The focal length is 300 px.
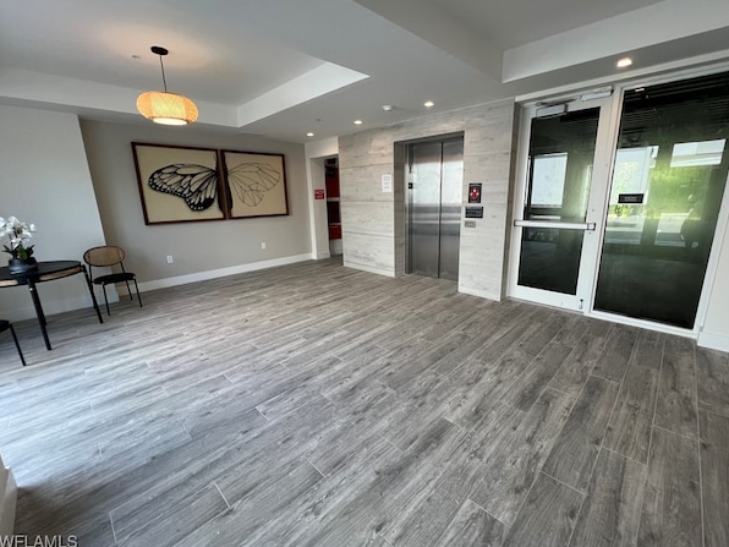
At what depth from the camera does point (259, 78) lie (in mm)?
3682

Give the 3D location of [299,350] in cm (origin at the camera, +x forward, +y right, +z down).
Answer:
(300, -64, 76)

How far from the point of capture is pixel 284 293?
15.6 feet

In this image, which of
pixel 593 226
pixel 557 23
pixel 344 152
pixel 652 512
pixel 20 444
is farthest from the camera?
pixel 344 152

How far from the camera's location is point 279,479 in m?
1.68

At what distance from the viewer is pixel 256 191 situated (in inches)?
235

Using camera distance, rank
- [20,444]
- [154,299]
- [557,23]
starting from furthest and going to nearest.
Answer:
[154,299] > [557,23] > [20,444]

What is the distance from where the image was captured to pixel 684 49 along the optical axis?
225cm

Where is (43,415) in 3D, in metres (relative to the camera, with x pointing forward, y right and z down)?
(2.26, -2.30, 1.01)

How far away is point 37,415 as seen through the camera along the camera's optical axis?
2.26 m

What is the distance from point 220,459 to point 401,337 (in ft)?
6.18

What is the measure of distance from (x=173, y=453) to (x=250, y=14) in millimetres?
2768

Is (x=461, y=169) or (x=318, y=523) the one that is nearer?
(x=318, y=523)

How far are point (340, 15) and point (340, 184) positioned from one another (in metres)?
3.94

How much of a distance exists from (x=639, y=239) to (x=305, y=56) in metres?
4.01

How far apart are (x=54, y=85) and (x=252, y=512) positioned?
4942 mm

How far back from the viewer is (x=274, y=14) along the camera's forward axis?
1848mm

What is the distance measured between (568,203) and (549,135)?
85 cm

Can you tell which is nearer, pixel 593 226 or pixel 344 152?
pixel 593 226

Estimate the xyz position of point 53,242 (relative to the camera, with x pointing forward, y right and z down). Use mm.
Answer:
(4062, -4087, -414)

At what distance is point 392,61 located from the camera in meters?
2.48

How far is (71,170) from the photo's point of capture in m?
4.05
